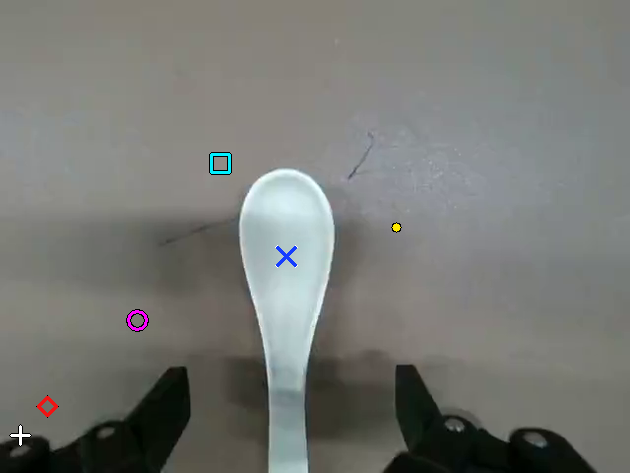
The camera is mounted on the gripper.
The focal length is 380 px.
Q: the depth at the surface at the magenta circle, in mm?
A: 162
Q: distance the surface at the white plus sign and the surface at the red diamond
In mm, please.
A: 18
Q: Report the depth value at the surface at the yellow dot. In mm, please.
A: 156
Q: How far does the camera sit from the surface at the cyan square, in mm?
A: 156
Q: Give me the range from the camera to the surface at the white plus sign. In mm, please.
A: 167
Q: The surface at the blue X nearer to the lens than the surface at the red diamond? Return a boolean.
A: True
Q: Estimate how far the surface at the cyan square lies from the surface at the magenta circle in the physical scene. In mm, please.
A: 76
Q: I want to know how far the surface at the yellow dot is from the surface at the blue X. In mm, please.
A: 48
